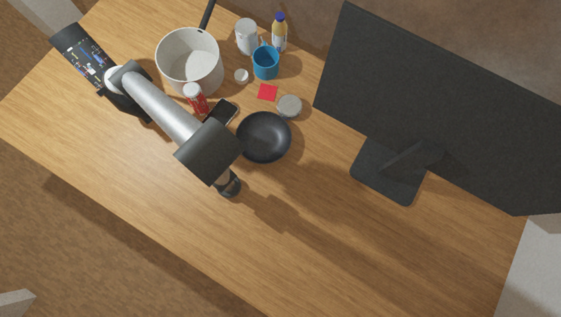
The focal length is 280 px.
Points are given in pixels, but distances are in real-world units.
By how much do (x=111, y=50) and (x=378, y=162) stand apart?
3.336ft

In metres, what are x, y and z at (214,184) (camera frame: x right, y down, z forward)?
(-0.168, 0.067, 0.721)

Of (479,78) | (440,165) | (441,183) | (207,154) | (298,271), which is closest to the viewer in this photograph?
(207,154)

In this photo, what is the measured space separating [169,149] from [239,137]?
0.233 m

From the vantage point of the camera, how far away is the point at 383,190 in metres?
0.895

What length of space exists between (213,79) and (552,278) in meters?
1.089

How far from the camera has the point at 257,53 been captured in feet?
3.187

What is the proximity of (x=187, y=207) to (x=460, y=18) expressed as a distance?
3.370ft

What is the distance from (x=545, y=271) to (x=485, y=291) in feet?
0.526

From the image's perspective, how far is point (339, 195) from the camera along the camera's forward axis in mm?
898

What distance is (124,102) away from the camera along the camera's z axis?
2.687 ft

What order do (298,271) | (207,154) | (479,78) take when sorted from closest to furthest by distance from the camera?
(207,154), (479,78), (298,271)

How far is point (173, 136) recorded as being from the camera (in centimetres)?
36.4

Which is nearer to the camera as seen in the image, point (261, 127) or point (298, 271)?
point (298, 271)

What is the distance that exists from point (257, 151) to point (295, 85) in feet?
0.914

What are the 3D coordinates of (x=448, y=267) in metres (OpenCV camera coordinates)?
(0.505, 0.327, 0.848)

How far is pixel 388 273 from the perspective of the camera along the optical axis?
840 millimetres

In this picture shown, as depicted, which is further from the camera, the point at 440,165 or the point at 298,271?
the point at 298,271

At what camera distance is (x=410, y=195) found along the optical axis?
0.894 meters

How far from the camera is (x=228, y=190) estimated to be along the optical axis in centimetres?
83.7

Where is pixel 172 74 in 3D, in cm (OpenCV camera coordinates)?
(-37.9, -29.7, 99.3)

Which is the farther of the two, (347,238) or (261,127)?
(261,127)

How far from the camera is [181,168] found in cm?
90.8
